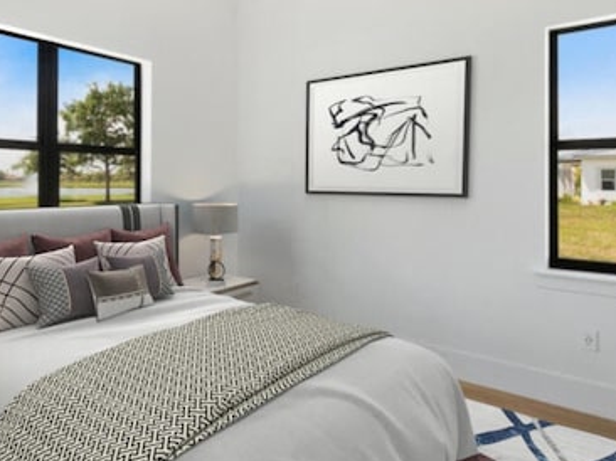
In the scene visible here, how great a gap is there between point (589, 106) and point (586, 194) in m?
0.48

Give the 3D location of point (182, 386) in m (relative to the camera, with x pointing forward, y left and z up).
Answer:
(1.62, 0.40, -0.49)

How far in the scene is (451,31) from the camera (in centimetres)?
326

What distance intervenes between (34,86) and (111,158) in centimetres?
70

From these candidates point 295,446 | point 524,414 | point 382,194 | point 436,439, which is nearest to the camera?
point 295,446

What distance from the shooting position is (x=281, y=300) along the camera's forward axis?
163 inches

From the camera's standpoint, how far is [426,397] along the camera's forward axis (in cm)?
198

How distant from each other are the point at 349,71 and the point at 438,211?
3.90 feet

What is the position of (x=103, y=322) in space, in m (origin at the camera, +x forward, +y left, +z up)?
(2.37, 0.97, -0.43)

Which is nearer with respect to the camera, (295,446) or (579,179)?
(295,446)

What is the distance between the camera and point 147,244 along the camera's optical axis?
9.42ft

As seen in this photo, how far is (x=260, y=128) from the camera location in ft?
13.7

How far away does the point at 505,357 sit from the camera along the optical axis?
325 centimetres

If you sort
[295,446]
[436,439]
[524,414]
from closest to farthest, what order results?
[295,446], [436,439], [524,414]

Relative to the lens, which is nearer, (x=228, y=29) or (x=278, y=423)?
(x=278, y=423)

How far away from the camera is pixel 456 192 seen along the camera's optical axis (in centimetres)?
328

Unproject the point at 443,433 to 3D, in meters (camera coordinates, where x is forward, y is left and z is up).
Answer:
(1.96, -0.48, -0.73)

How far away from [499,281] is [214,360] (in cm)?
203

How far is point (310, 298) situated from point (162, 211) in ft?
4.29

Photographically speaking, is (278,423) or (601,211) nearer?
(278,423)

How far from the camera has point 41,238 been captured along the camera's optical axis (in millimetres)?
2634

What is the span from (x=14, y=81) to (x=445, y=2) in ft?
8.95

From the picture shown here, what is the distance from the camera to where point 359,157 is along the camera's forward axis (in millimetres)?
3658
